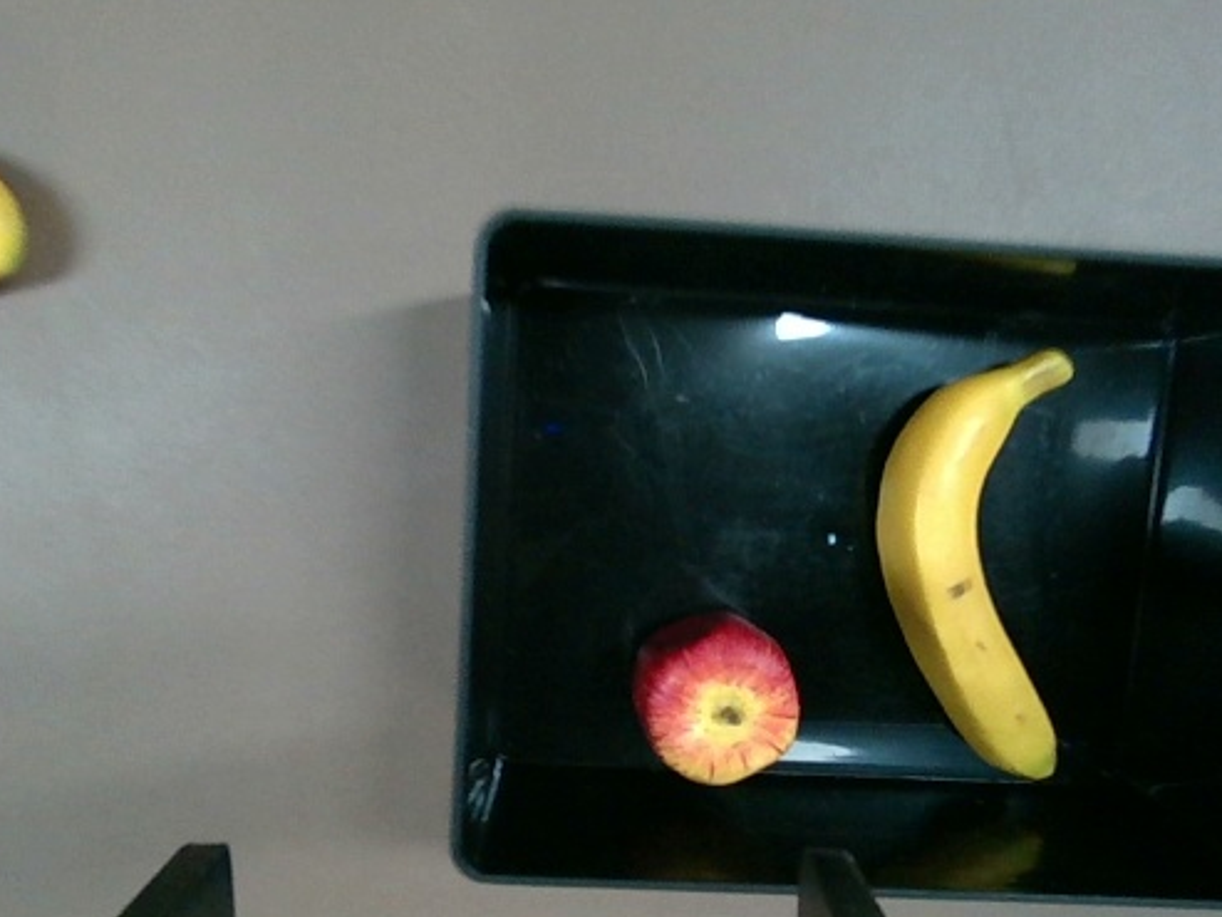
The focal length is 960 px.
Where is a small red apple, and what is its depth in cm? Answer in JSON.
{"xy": [712, 677], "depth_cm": 38.4}
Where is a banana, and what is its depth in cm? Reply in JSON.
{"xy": [950, 442], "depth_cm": 40.1}
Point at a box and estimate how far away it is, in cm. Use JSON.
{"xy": [697, 392], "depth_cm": 43.2}
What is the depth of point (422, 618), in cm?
44.4
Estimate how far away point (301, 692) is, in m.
0.446
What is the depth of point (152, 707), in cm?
44.5
